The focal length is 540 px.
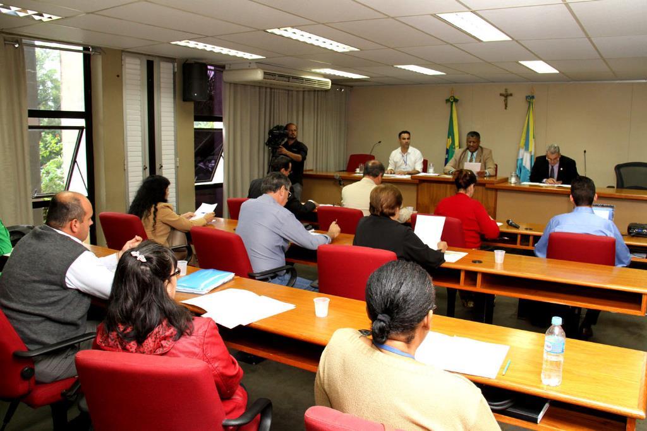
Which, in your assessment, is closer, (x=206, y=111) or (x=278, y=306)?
(x=278, y=306)

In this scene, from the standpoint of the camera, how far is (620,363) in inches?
76.6

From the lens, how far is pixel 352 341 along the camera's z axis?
1.51 meters

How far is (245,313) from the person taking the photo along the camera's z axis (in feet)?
7.93

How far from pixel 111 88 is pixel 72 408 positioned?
4.43 metres

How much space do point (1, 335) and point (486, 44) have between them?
4983mm

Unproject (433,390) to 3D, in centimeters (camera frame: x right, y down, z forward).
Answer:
(27, 43, 131)

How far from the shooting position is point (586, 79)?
875cm

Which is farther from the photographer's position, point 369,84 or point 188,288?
point 369,84

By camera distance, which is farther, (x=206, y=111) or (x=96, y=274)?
(x=206, y=111)

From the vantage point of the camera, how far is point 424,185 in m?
7.44

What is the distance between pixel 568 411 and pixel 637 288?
1.39 m

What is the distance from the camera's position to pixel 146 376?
1.50 metres

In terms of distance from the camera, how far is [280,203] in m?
4.02

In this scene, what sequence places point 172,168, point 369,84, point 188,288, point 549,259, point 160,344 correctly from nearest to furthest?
1. point 160,344
2. point 188,288
3. point 549,259
4. point 172,168
5. point 369,84

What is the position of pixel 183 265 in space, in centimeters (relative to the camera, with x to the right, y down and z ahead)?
(-80, 29, 308)

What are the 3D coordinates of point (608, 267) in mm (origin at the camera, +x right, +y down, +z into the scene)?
(1805, 332, 3398)

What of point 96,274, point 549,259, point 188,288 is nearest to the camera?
point 96,274

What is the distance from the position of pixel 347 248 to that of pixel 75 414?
68.7 inches

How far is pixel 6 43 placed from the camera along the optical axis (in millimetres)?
5355

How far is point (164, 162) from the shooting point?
723 cm

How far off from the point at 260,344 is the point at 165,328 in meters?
0.84

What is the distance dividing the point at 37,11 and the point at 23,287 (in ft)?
10.0
